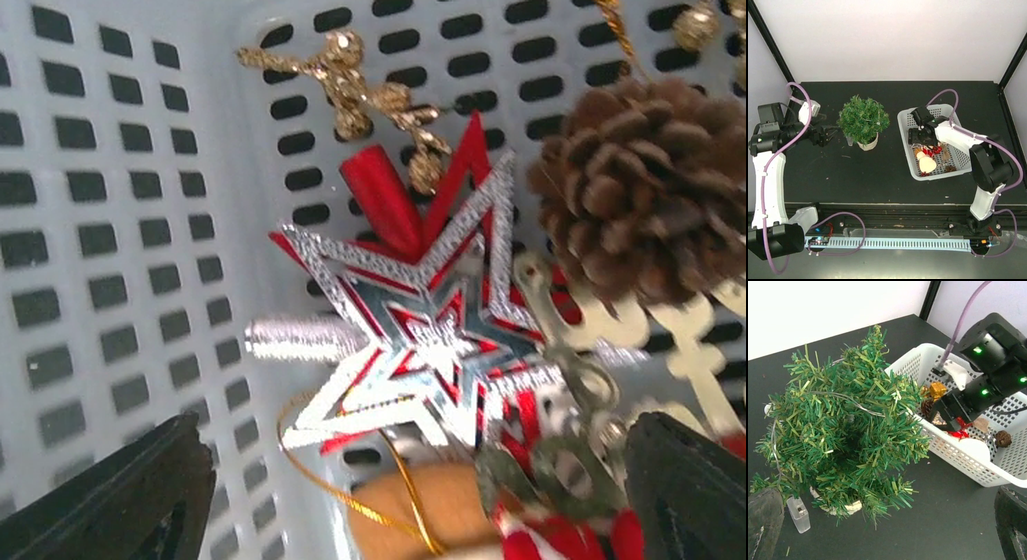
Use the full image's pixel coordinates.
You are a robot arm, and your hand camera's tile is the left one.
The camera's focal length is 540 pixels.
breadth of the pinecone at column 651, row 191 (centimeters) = 4
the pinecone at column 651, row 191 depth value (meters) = 0.10
